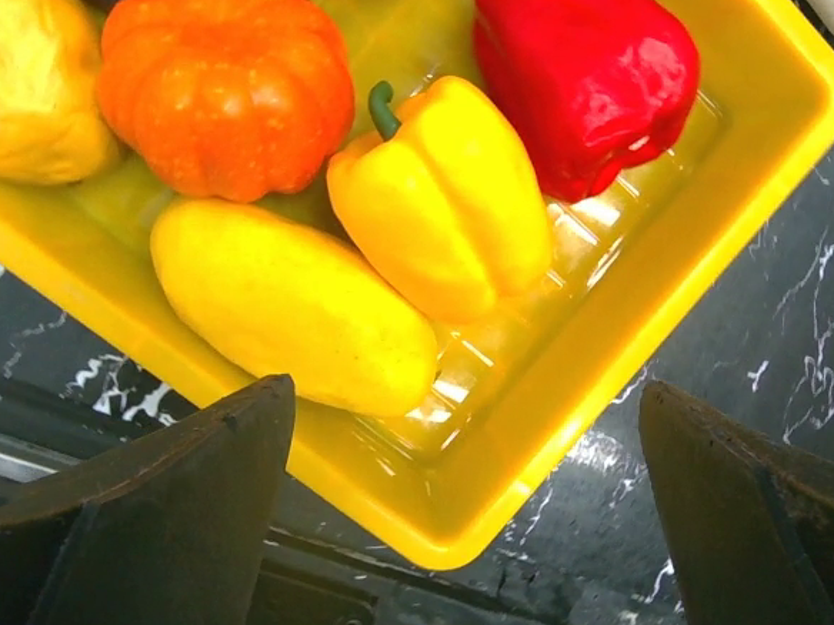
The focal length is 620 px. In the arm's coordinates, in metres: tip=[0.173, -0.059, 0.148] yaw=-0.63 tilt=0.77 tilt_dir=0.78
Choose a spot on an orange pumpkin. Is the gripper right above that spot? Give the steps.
Orange pumpkin: pixel (229, 80)
Going straight down, the gripper lands at: (431, 340)
Gap right in the image: about -0.064 m
Gap up in the image: about 0.087 m
Image right, in the arm's axes = (cos(yaw), sin(yaw)) = (cos(-0.63), sin(-0.63)) = (0.808, -0.589)
Image up, in the arm's axes = (-sin(yaw), cos(yaw)) = (0.589, 0.808)
Move = gap right * image right + gap up * image up = -0.064 * (0.808, -0.589) + 0.087 * (0.589, 0.808) = (0.000, 0.108) m
Goal = tip + move = (0.173, -0.059) + (0.000, 0.108) = (0.173, 0.049) m
Length of the move = sqrt(0.000^2 + 0.108^2) = 0.108 m
Lined up (within 0.02 m)? 0.108 >= 0.02, so no
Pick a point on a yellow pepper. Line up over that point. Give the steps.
Yellow pepper: pixel (443, 201)
Going straight down, the gripper lands at: (431, 340)
Gap right in the image: about 0.002 m
Gap up in the image: about 0.050 m
Image right, in the arm's axes = (cos(yaw), sin(yaw)) = (cos(-0.63), sin(-0.63)) = (0.808, -0.589)
Image up, in the arm's axes = (-sin(yaw), cos(yaw)) = (0.589, 0.808)
Move = gap right * image right + gap up * image up = 0.002 * (0.808, -0.589) + 0.050 * (0.589, 0.808) = (0.031, 0.039) m
Goal = tip + move = (0.173, -0.059) + (0.031, 0.039) = (0.204, -0.020) m
Length of the move = sqrt(0.031^2 + 0.039^2) = 0.050 m
Lined up to begin with (within 0.02 m)? 0.050 >= 0.02, so no
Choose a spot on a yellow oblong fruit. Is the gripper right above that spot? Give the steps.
Yellow oblong fruit: pixel (286, 301)
Going straight down, the gripper lands at: (431, 340)
Gap right in the image: about -0.050 m
Gap up in the image: about 0.016 m
Image right, in the arm's axes = (cos(yaw), sin(yaw)) = (cos(-0.63), sin(-0.63)) = (0.808, -0.589)
Image up, in the arm's axes = (-sin(yaw), cos(yaw)) = (0.589, 0.808)
Move = gap right * image right + gap up * image up = -0.050 * (0.808, -0.589) + 0.016 * (0.589, 0.808) = (-0.031, 0.042) m
Goal = tip + move = (0.173, -0.059) + (-0.031, 0.042) = (0.142, -0.017) m
Length of the move = sqrt((-0.031)^2 + 0.042^2) = 0.052 m
Lined up (within 0.02 m)? 0.052 >= 0.02, so no
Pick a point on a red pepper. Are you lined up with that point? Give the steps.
Red pepper: pixel (586, 60)
Going straight down, the gripper lands at: (431, 340)
Gap right in the image: about 0.051 m
Gap up in the image: about 0.099 m
Image right, in the arm's axes = (cos(yaw), sin(yaw)) = (cos(-0.63), sin(-0.63)) = (0.808, -0.589)
Image up, in the arm's axes = (-sin(yaw), cos(yaw)) = (0.589, 0.808)
Move = gap right * image right + gap up * image up = 0.051 * (0.808, -0.589) + 0.099 * (0.589, 0.808) = (0.100, 0.050) m
Goal = tip + move = (0.173, -0.059) + (0.100, 0.050) = (0.273, -0.009) m
Length of the move = sqrt(0.100^2 + 0.050^2) = 0.112 m
Lined up (within 0.02 m)? 0.112 >= 0.02, so no
